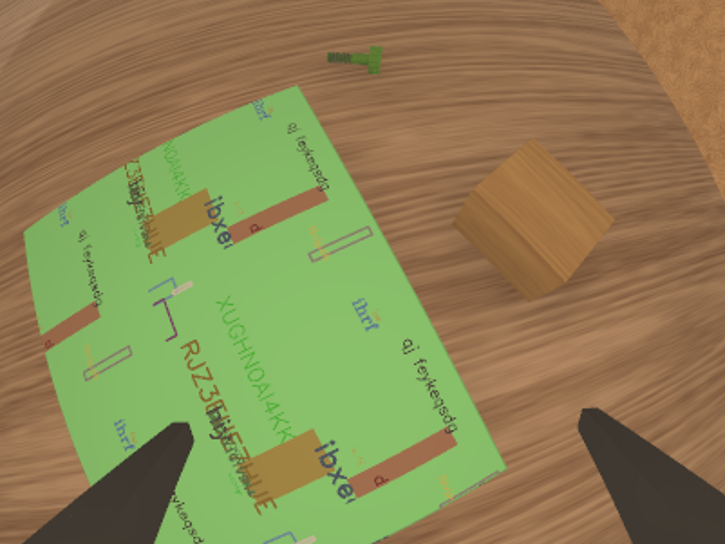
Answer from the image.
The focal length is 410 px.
jaw alignment to pixel <364, 75> (centimetres) = 1 left / 12 up
jaw alignment to pixel <143, 246> (centimetres) = 10 left / 4 up
the block at pixel <532, 221> separation from fingertips (centimetres) = 12
